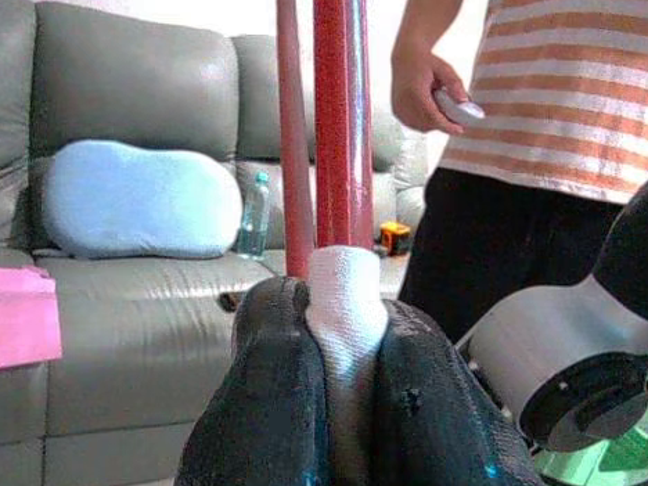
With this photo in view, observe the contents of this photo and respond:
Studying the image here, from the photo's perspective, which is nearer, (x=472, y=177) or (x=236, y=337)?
(x=236, y=337)

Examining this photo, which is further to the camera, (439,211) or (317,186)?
(439,211)

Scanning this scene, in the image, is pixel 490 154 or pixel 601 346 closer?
pixel 601 346

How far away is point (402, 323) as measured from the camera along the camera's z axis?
80mm

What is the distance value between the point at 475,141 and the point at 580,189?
162 millimetres

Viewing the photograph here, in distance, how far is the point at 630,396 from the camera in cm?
27.1

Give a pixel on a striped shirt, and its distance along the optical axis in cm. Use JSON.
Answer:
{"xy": [567, 58], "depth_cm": 72.9}

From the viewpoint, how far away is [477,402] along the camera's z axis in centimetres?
6.6

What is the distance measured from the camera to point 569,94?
0.728m

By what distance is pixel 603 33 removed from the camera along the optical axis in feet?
2.319

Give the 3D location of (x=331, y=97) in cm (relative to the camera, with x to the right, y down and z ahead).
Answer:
(0.1, -2.4, 9.6)

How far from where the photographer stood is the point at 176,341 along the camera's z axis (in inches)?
39.77

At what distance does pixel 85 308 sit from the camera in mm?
982

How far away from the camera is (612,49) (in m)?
0.704

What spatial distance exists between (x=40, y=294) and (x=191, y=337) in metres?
0.284

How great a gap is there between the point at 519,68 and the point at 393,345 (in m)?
0.784

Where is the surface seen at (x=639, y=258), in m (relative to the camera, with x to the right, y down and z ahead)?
(0.145, 0.007, 0.265)

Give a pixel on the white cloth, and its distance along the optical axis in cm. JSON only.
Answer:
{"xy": [345, 301], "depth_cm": 7.7}

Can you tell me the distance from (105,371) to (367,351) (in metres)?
0.964
